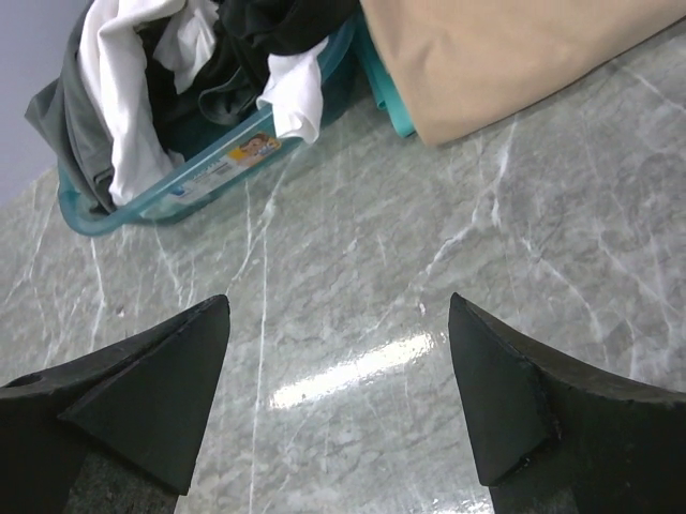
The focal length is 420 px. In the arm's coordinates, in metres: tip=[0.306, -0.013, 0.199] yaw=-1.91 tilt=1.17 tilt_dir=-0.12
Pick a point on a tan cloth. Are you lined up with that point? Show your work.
Tan cloth: pixel (467, 63)
Spot straight below the gripper: (466, 334)
Gap right in the image ~ 0.024 m
Gap up in the image ~ 0.194 m
Image right, in the arm's axes = (cos(yaw), sin(yaw)) = (cos(-1.91), sin(-1.91)) = (-0.333, -0.943)
Image up, in the arm's axes = (-sin(yaw), cos(yaw)) = (0.943, -0.333)
Move = gap right * image right + gap up * image up = 0.024 * (-0.333, -0.943) + 0.194 * (0.943, -0.333) = (0.175, -0.087) m
New position = tip + move = (0.306, -0.013) + (0.175, -0.087) = (0.481, -0.100) m
Length of the move = sqrt(0.175**2 + (-0.087)**2) = 0.195 m
Lined up (within 0.02 m)? 0.195 >= 0.02, so no
